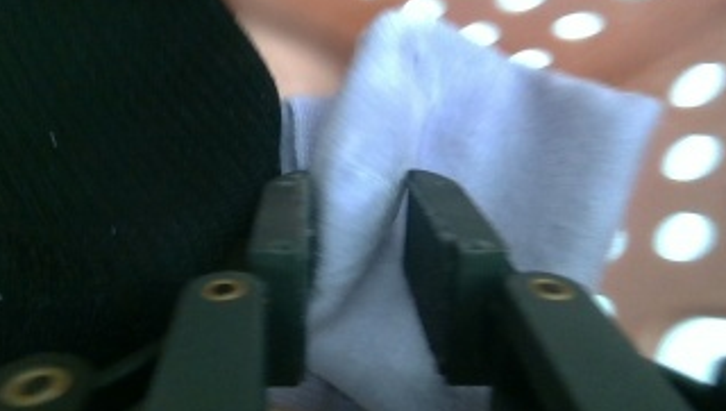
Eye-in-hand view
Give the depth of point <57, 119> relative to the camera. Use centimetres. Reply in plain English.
Roughly 9.5cm from the viewpoint.

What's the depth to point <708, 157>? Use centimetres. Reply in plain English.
Close to 8.9cm.

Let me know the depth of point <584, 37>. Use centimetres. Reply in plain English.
Point <584, 37> sits about 11.1cm away.

